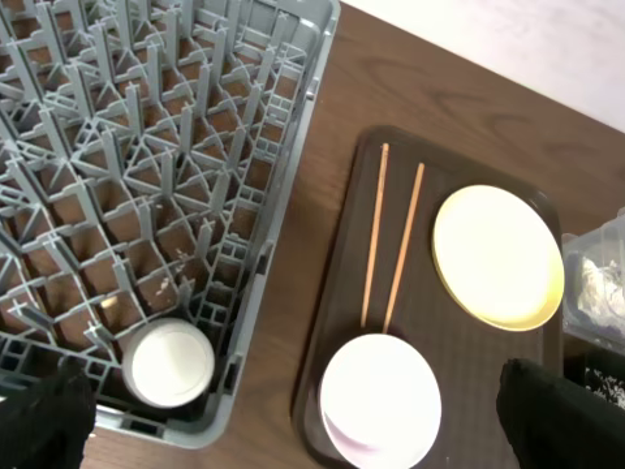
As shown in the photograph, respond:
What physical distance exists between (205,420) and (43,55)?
1.374 feet

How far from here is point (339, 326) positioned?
448mm

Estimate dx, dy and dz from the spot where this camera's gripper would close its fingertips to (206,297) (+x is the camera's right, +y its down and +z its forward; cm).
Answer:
(-9.7, 2.7, 30.9)

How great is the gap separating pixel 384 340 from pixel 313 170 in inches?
8.55

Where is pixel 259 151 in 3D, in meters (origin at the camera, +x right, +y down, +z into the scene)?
(-0.061, -0.094, 0.481)

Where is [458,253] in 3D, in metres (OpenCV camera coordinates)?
(0.178, 0.023, 0.526)

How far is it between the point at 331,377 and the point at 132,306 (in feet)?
0.639

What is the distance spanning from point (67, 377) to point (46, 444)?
0.013m

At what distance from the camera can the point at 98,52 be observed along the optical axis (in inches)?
17.37

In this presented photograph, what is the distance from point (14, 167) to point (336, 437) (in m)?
0.386

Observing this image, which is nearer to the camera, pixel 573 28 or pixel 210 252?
pixel 210 252

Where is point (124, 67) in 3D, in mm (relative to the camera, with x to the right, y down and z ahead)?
(-213, -189, 465)

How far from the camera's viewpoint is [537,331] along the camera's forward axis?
0.522 meters

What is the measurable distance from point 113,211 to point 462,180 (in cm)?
43.0

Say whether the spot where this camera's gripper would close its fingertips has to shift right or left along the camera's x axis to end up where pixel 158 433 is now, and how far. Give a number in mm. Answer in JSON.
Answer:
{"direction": "left", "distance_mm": 99}

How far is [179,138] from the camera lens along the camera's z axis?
454 mm

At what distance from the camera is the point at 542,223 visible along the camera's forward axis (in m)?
0.558

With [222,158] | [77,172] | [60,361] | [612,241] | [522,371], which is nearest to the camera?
[522,371]

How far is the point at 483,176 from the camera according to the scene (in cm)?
58.3

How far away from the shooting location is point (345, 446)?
1.261 ft

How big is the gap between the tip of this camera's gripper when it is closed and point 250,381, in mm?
331

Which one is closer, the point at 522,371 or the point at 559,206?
the point at 522,371

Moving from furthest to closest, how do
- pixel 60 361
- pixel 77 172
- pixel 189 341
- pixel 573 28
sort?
pixel 573 28, pixel 77 172, pixel 60 361, pixel 189 341

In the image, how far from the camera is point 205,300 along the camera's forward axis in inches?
15.80

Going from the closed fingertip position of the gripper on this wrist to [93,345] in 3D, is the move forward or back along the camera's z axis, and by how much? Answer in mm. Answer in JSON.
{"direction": "forward", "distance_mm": 265}

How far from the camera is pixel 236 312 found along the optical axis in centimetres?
40.8
